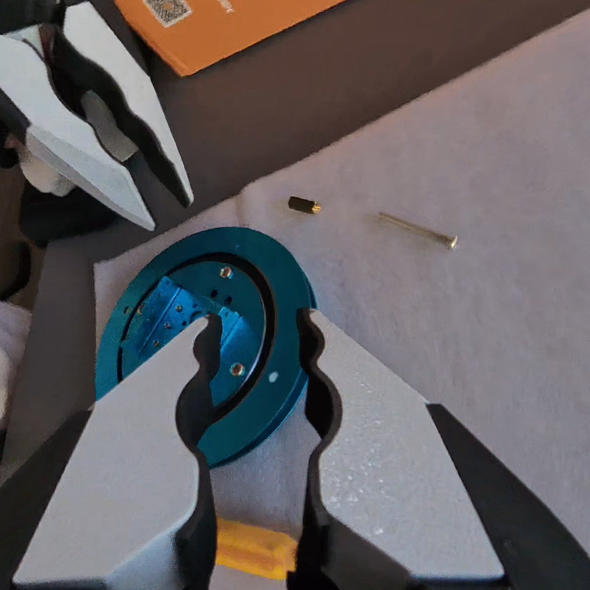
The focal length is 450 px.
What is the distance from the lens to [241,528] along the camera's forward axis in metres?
0.17

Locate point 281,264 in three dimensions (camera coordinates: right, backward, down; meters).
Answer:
(-0.007, -0.207, -0.011)

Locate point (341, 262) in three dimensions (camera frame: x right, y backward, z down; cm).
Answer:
(2.0, -21.3, -1.2)

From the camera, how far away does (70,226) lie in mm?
305

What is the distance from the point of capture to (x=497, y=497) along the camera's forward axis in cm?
7.3

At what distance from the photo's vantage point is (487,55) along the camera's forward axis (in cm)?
21.9

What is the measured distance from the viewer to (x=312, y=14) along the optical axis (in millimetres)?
278

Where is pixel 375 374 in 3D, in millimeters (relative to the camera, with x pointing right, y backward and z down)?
(18, -104, 20)

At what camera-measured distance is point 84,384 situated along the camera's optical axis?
0.868ft

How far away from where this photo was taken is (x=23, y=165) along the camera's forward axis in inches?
9.36

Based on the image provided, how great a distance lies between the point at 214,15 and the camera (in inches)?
10.77

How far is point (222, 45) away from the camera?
0.956 ft
